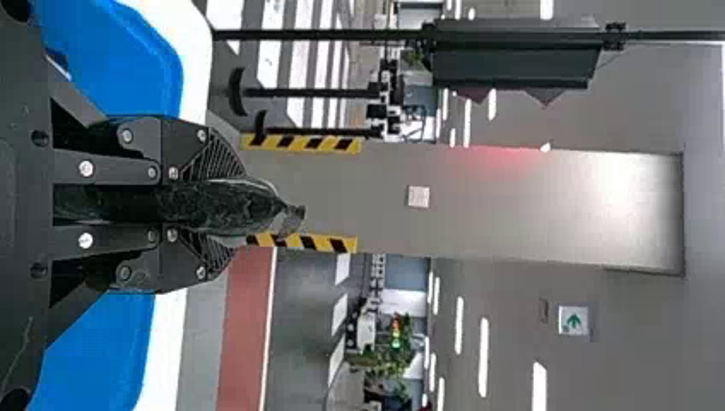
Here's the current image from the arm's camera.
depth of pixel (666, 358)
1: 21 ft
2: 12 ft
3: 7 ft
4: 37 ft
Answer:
3
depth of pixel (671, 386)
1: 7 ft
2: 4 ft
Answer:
1
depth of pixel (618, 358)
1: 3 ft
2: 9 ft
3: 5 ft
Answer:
2
